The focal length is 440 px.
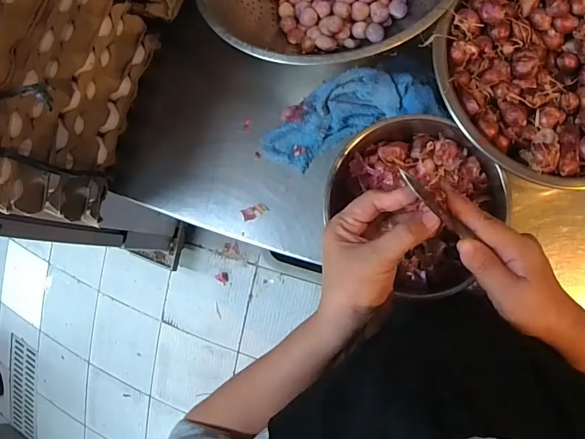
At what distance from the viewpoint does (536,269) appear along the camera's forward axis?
28.5 cm

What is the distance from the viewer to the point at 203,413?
1.198 feet

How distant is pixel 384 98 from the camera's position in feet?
1.64

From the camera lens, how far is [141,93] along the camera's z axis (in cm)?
61.9

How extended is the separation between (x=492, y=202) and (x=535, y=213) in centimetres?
10.2

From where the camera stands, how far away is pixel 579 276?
45.7cm

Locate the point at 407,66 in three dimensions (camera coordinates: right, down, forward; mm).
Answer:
(137, -188, 506)

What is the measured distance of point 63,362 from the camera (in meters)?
1.70

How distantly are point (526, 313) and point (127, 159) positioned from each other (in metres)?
0.55

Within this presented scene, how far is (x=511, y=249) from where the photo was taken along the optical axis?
294 mm

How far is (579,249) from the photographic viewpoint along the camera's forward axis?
0.46 m

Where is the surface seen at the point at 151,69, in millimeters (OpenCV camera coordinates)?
(-222, -213, 619)

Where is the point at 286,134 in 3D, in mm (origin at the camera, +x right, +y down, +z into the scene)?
(-9, -105, 545)

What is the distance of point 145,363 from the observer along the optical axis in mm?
1550
